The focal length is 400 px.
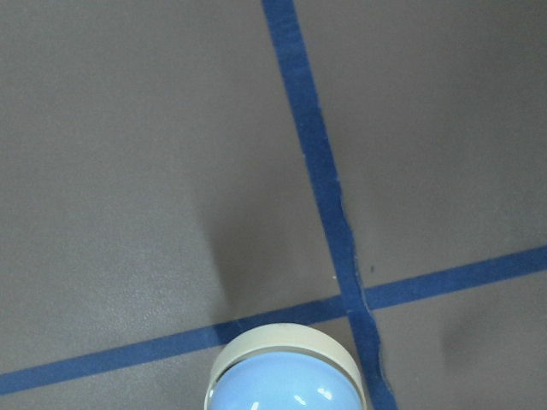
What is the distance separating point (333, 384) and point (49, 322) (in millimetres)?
133

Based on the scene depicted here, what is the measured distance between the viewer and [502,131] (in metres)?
0.155

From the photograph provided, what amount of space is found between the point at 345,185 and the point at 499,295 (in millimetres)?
82

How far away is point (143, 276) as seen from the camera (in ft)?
0.578

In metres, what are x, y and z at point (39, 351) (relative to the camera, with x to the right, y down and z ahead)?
(-0.110, 0.068, 0.187)

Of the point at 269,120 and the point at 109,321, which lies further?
the point at 109,321

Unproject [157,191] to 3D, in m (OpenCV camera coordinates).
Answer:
(-0.049, -0.007, 0.167)

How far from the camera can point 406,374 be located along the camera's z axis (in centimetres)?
18.1

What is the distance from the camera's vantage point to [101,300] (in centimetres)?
18.0

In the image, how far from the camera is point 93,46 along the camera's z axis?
15.3 centimetres

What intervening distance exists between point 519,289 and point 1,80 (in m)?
0.228

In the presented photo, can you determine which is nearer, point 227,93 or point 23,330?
point 227,93

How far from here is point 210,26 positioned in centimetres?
14.7

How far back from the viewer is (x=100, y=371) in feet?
0.616

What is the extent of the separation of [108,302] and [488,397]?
178 mm

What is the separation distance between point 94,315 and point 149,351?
3.0 cm

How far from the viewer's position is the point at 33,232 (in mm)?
174

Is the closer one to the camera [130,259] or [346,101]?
[346,101]

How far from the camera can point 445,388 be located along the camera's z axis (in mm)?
181

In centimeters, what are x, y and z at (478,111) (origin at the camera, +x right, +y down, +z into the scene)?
(7.9, -3.7, 15.4)

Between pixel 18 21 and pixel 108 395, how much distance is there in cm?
16.6
